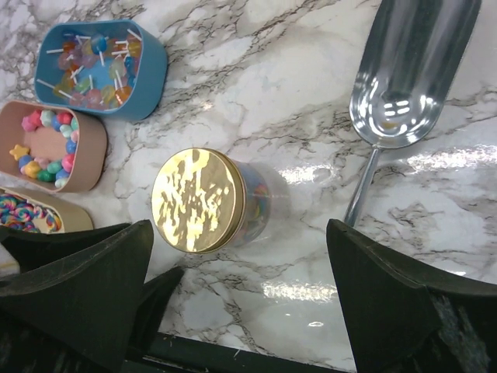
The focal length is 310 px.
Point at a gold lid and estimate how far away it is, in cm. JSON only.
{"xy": [197, 193], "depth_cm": 23.5}
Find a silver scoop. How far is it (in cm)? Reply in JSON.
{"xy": [418, 38], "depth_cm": 18.7}
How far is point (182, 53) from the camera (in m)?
0.338
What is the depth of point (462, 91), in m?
0.218
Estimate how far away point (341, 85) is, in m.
0.258
